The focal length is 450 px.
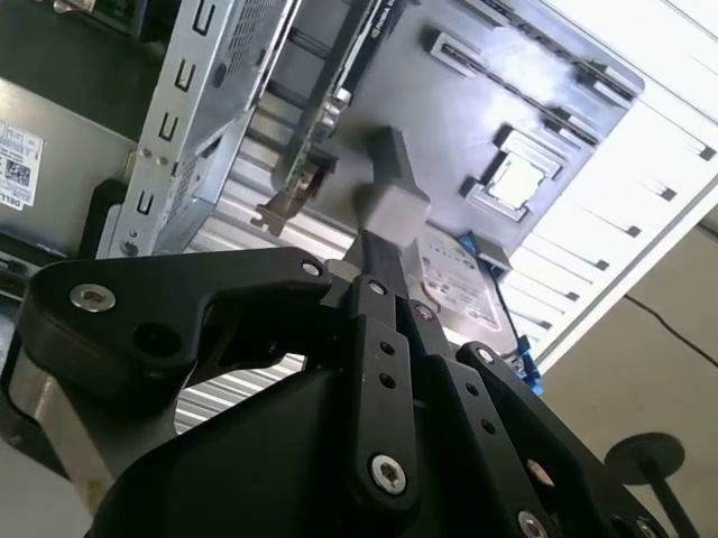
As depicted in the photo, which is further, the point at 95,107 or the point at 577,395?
the point at 577,395

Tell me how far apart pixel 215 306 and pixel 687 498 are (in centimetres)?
260.4

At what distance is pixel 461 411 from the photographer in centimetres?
8.3

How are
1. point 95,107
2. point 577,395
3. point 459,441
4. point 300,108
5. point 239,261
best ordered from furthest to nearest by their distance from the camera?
point 577,395
point 300,108
point 95,107
point 239,261
point 459,441

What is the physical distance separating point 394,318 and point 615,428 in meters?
1.975

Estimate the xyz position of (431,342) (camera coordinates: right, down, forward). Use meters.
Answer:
(0.018, 0.018, 0.110)

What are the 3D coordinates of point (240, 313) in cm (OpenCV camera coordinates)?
(-2.6, 1.0, 9.8)

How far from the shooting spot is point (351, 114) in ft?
1.088

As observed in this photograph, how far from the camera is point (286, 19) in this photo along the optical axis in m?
0.285

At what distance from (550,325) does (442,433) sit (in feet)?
1.328

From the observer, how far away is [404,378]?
0.085 m

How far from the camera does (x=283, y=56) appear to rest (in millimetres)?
319

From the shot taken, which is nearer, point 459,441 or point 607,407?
point 459,441

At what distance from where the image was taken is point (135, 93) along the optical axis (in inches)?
9.24

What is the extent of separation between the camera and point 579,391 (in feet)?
5.263

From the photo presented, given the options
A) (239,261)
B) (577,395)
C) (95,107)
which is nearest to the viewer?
(239,261)

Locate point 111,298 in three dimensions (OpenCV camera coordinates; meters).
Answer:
(-0.040, 0.005, 0.072)

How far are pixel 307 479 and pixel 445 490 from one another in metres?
0.024

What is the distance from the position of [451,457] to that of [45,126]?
0.704 feet

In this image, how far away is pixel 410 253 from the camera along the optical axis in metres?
0.312

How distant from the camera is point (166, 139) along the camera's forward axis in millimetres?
180

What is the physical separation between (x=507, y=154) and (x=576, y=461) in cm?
29.2

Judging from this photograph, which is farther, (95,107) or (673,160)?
(673,160)
